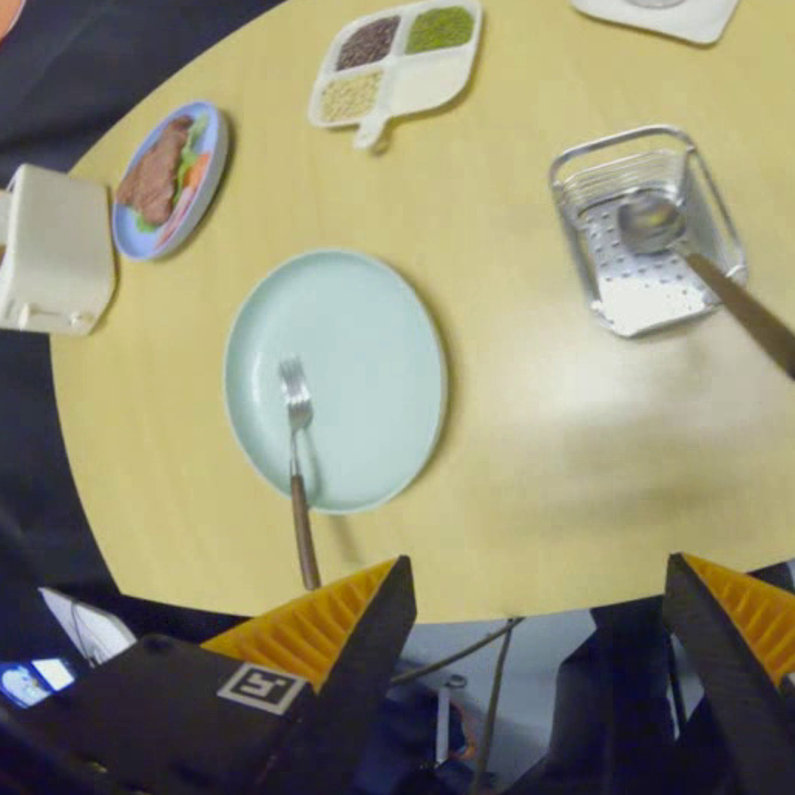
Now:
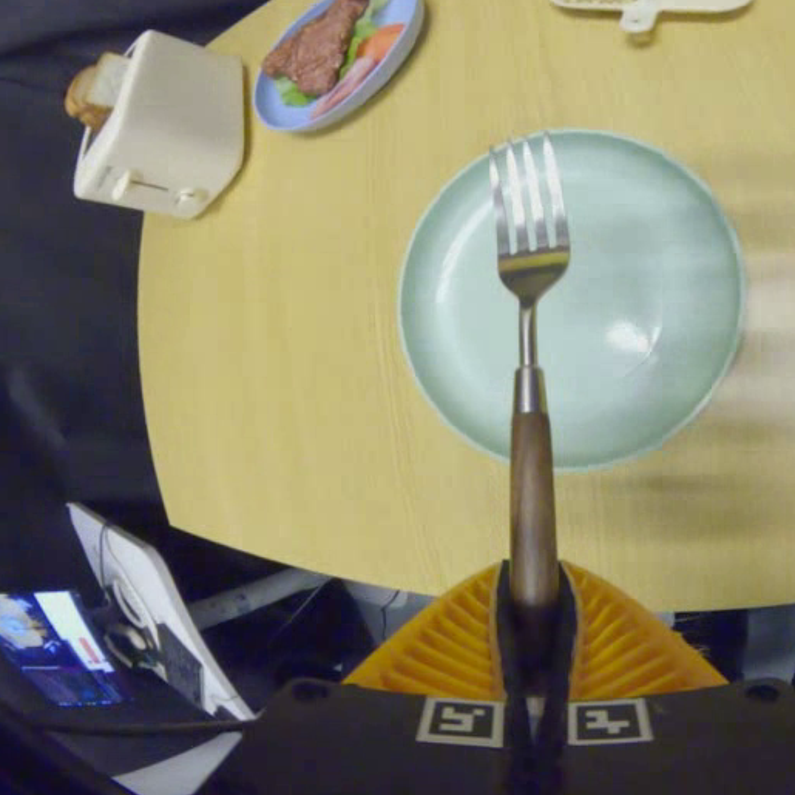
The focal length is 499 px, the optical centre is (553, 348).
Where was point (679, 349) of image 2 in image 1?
[405, 419]
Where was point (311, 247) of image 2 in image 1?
[171, 358]
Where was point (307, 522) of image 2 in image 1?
[216, 577]
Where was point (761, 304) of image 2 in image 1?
[479, 368]
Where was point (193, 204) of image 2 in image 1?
[83, 324]
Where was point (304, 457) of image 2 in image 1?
[199, 527]
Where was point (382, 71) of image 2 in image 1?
[200, 200]
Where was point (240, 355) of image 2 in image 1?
[140, 449]
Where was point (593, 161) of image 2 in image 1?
[338, 272]
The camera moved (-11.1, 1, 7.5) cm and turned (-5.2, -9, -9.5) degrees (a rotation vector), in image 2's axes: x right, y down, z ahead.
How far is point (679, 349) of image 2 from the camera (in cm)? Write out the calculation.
In image 1: (405, 419)
Lens distortion: too large to triangulate
Depth by eye ~ 26.0 cm
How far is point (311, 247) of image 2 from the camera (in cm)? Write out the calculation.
In image 1: (171, 358)
Lens distortion: too large to triangulate
Depth by eye ~ 35.7 cm
